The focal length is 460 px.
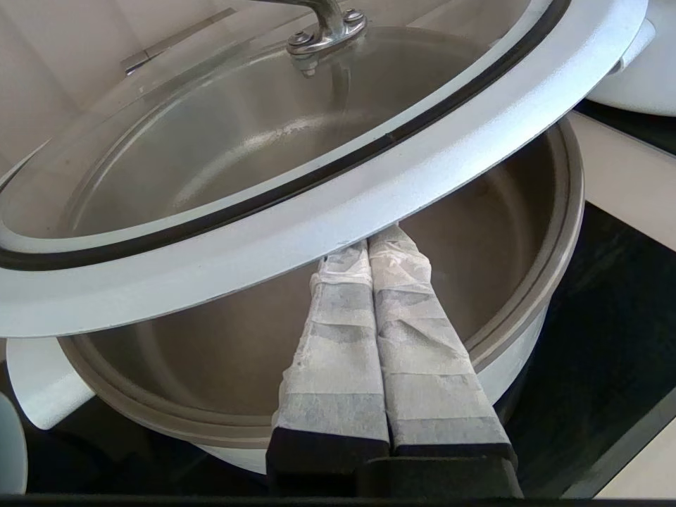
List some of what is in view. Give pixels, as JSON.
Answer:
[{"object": "pot", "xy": [214, 339]}, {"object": "lid", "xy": [270, 212]}]

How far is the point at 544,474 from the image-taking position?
0.264 metres

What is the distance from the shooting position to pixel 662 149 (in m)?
0.374

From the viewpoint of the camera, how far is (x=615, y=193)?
35.8cm

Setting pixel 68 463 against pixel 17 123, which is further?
pixel 17 123

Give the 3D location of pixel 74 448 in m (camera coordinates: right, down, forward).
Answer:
(-0.190, 0.141, 0.321)

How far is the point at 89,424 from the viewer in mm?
329

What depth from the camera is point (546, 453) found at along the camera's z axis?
0.271 metres

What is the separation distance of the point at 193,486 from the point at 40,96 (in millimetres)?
335

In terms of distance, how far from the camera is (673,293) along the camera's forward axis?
1.034 feet

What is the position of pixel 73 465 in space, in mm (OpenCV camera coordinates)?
(-187, 150, 314)

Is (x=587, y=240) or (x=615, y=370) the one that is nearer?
(x=615, y=370)

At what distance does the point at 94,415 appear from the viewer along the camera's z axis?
331mm

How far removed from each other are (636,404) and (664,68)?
0.248m

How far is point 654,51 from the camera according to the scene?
0.341 meters

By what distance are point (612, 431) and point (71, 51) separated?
0.482 metres

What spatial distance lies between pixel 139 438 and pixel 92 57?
1.026ft
